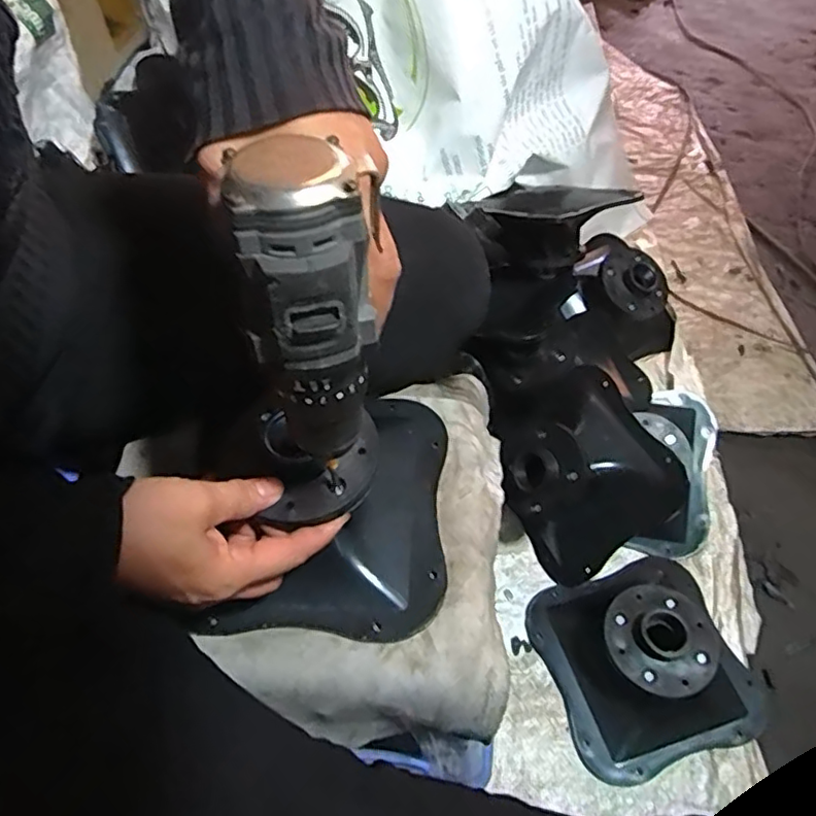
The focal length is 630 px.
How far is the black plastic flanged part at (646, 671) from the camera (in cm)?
59.4
